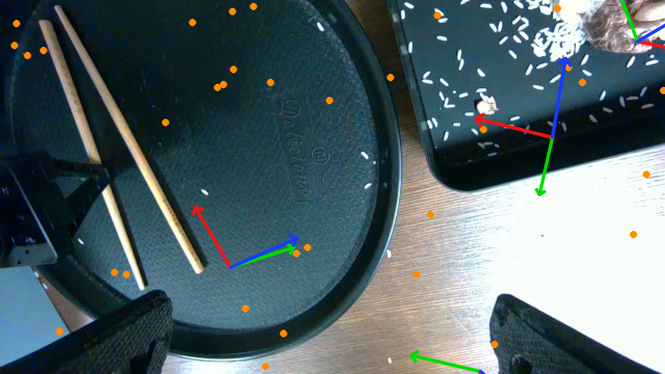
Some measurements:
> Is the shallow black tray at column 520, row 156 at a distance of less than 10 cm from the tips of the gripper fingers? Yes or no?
no
